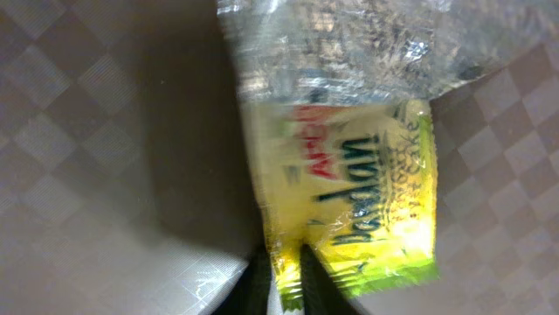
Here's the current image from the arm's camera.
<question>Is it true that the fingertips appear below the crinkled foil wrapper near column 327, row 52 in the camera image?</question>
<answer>Yes.</answer>
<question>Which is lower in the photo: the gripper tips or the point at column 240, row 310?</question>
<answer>The point at column 240, row 310 is lower in the photo.</answer>
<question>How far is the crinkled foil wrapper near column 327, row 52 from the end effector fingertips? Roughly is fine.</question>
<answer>3 inches from the fingertips.</answer>
